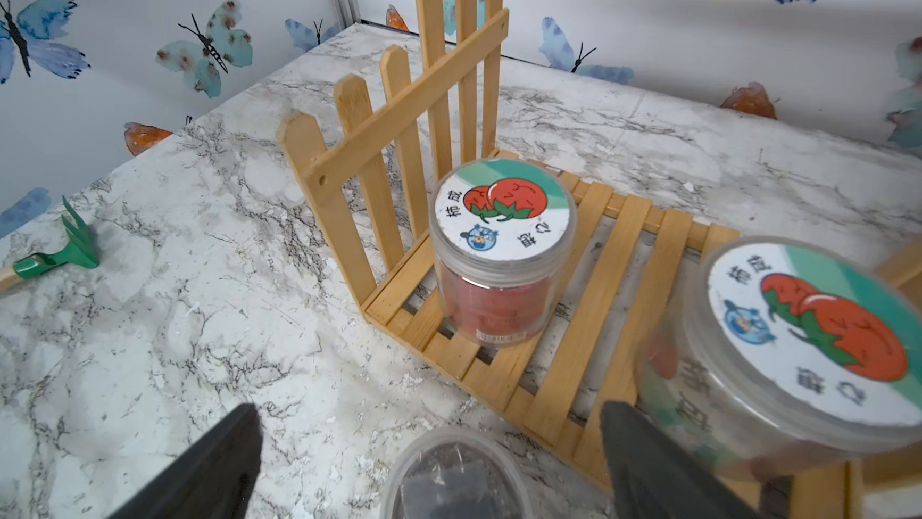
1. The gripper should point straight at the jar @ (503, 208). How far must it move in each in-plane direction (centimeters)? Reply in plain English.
Move the gripper 4 cm to the right and 0 cm up.
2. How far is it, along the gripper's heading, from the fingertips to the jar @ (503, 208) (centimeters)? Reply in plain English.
It's 12 cm.
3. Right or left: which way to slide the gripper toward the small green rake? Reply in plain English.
Hmm, left.
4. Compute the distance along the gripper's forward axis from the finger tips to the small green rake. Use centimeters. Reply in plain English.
23 cm from the fingertips.
